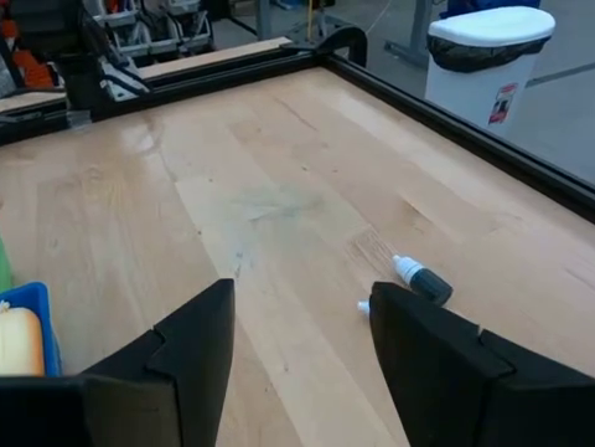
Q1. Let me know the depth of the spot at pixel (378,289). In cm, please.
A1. 10.1 cm

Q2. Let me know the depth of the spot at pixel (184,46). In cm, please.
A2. 204.4 cm

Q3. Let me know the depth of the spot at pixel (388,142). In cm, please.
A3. 46.7 cm

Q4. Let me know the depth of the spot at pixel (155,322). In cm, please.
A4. 28.4 cm

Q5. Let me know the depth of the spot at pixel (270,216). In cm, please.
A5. 37.3 cm

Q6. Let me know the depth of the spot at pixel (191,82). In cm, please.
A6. 58.5 cm

